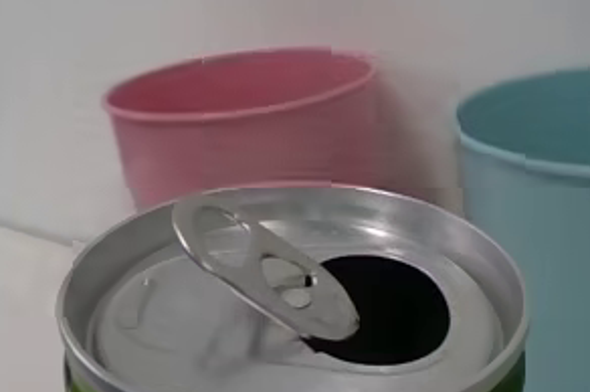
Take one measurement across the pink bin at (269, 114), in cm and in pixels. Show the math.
Actual size ≈ 15.0 cm
Opposite edges: (115, 137), (376, 112)
Size in pixels = √((376 - 115)² + (137 - 112)²) = 262 px
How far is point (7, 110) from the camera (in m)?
0.809
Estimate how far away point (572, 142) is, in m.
0.418
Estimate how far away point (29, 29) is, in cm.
73.6
